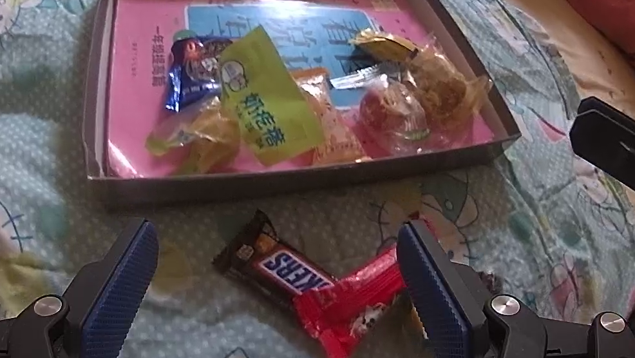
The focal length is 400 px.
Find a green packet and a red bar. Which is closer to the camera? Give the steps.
Green packet: at (267, 104), depth: about 22.7 cm
Red bar: at (354, 307), depth: about 17.0 cm
Compare the depths: 17.0 < 22.7
Answer: red bar
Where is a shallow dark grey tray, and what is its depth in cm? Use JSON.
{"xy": [100, 91], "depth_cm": 23.5}
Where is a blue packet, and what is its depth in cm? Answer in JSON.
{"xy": [190, 75], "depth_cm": 24.3}
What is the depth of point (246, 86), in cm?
22.4
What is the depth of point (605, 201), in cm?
29.7
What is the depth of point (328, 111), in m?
0.246
